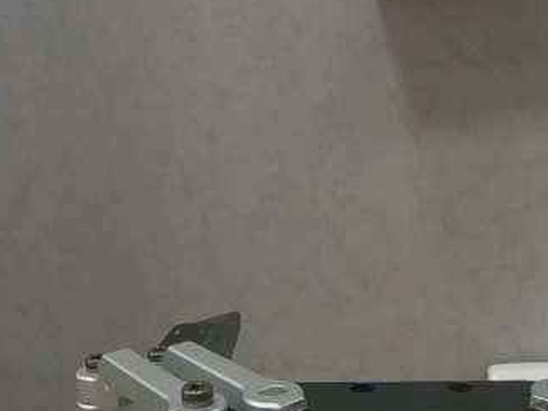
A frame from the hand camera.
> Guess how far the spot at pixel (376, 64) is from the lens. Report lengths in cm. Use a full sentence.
The spot at pixel (376, 64) has a depth from the camera of 60.0 cm.
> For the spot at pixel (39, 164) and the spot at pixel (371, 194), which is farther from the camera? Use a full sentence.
In terms of distance to the camera, between the spot at pixel (39, 164) and the spot at pixel (371, 194) the larger belongs to the spot at pixel (39, 164).
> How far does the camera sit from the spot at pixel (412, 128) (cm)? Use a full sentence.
Relative to the camera, the spot at pixel (412, 128) sits at a depth of 60.5 cm.
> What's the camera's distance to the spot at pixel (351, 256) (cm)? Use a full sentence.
The spot at pixel (351, 256) lies at roughly 65.3 cm from the camera.
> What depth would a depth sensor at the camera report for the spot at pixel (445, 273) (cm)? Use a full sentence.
The z-distance from the camera to the spot at pixel (445, 273) is 62.9 cm.
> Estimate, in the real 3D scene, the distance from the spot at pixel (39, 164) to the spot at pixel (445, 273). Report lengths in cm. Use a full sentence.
The spot at pixel (39, 164) and the spot at pixel (445, 273) sit about 43.5 cm from each other.
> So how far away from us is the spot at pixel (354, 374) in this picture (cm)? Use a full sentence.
The spot at pixel (354, 374) has a depth from the camera of 68.4 cm.
